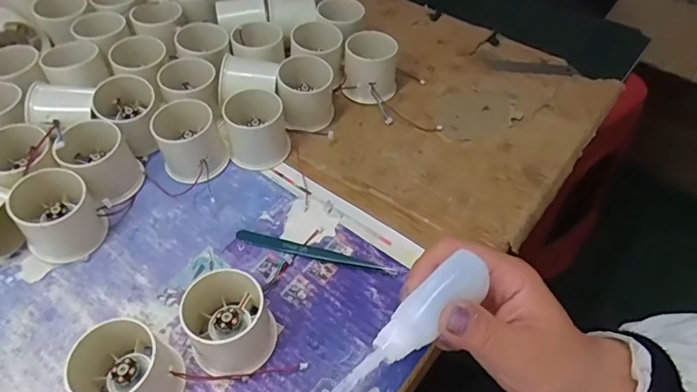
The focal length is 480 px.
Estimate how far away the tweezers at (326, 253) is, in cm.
37.3
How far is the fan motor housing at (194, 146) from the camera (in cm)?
41.3
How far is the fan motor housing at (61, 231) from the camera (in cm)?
36.3
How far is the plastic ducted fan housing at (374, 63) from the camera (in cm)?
47.5
